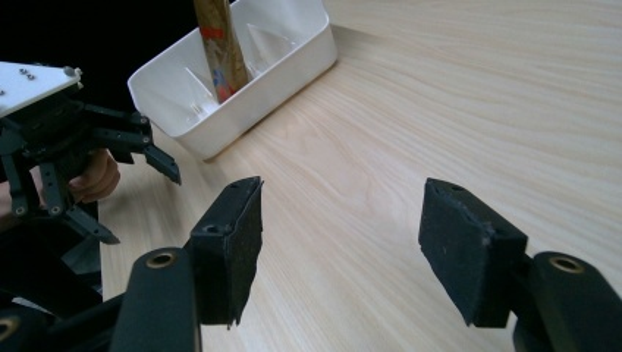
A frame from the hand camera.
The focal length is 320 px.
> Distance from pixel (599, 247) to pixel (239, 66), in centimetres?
32.9 cm
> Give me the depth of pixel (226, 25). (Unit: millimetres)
323 mm
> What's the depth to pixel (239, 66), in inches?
13.6 in
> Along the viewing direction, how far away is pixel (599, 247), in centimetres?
16.9 cm
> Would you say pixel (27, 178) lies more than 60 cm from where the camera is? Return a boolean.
false
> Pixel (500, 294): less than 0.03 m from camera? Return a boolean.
false
